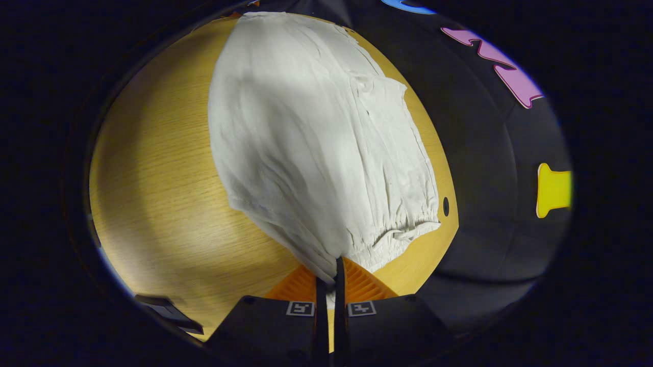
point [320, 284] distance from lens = 8.9cm
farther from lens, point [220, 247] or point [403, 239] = point [403, 239]
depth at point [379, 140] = 17.8cm
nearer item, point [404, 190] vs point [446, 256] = point [404, 190]
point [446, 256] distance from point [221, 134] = 61.9cm
